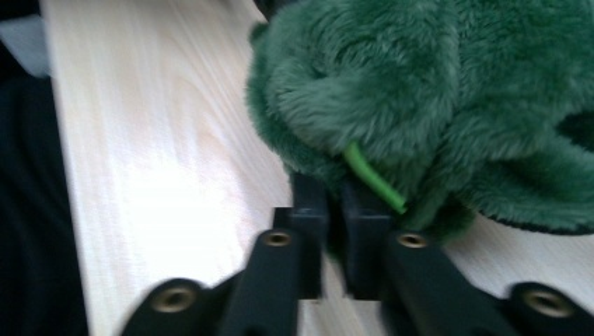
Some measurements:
1. Measure how far the surface at <95, 238> and the surface at <118, 48> are from each other. I need it in centimetres.
The Euclidean distance from the surface at <95, 238> to the surface at <118, 48> measures 12.2 centimeters.
2. Depth of the surface at <280, 167> from the viewer, in centimetres?
The surface at <280, 167> is at a depth of 14.2 centimeters.
3. From the camera's viewpoint, is the surface at <83, 184> closer in than the surface at <301, 205>? (Y/N)
N
4. What distance is the surface at <95, 238> from the camera at, in centimetres?
Looking through the camera, the surface at <95, 238> is about 13.8 centimeters away.
5. please estimate depth for the surface at <383, 128>
I need it in centimetres.
Along the camera's viewing axis, the surface at <383, 128> is 7.7 centimeters out.
6. Is the surface at <533, 84> or the surface at <118, 48> the nearer one?
In this photo, of the surface at <533, 84> and the surface at <118, 48>, the one closer to the camera is the surface at <533, 84>.
7. Q: distance between the surface at <301, 205> and the surface at <280, 167>, in centimetres?
The straight-line distance between the surface at <301, 205> and the surface at <280, 167> is 6.3 centimeters.
